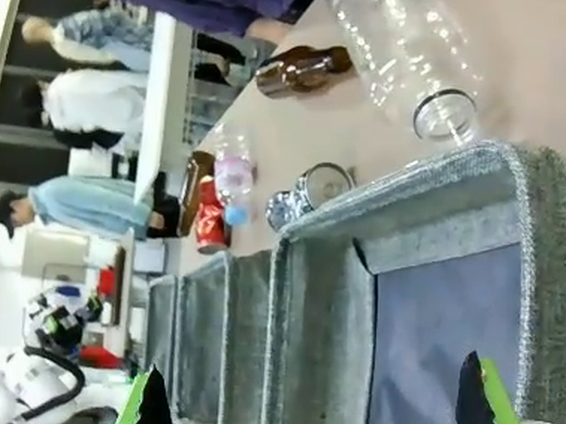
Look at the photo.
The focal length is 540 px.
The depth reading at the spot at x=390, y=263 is 42 cm.
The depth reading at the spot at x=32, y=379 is 102 cm.
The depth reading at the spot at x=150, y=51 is 335 cm.
